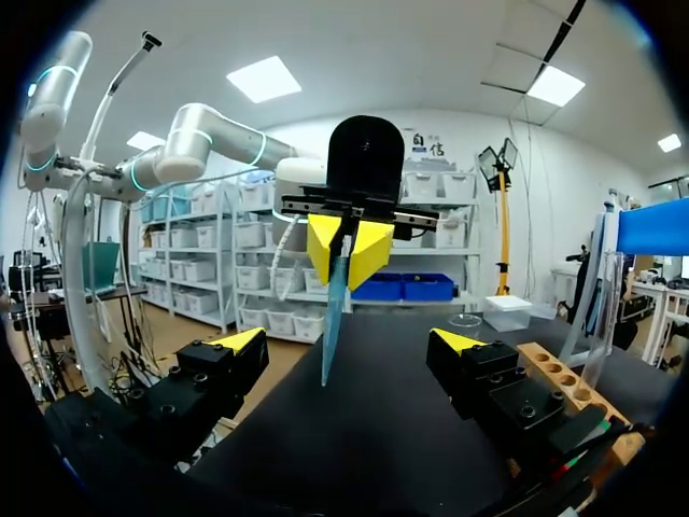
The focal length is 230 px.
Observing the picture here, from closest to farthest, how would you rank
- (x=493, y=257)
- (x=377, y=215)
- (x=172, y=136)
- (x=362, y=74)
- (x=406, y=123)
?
(x=377, y=215), (x=172, y=136), (x=362, y=74), (x=493, y=257), (x=406, y=123)

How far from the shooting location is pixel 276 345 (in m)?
2.022

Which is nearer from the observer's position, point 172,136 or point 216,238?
point 172,136

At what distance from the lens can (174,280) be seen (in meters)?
2.364

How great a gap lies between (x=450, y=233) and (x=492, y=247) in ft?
2.675

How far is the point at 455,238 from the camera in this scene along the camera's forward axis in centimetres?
171.0

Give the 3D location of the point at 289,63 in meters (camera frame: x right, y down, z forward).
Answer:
(-0.558, -1.755, 1.517)

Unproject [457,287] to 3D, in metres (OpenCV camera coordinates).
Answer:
(0.956, 0.312, 1.837)

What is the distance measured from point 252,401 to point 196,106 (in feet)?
5.003

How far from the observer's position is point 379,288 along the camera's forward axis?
179.0cm

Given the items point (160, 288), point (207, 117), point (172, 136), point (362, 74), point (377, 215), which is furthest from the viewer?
point (160, 288)

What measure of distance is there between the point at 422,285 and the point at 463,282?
79.6 cm

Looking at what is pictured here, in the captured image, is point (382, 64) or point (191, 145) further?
point (382, 64)

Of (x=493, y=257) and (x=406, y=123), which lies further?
(x=406, y=123)

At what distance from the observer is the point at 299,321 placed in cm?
195.3

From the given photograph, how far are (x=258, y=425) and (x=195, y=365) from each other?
214 mm

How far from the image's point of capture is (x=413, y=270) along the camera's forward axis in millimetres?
2308

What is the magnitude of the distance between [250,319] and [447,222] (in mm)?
2045

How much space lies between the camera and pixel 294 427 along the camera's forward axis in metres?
0.202

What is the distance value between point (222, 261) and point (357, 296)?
1.575 metres

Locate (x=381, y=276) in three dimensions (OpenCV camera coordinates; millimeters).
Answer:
(323, 242, 2229)

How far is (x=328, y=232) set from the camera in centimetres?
11.3

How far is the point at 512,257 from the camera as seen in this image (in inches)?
78.35
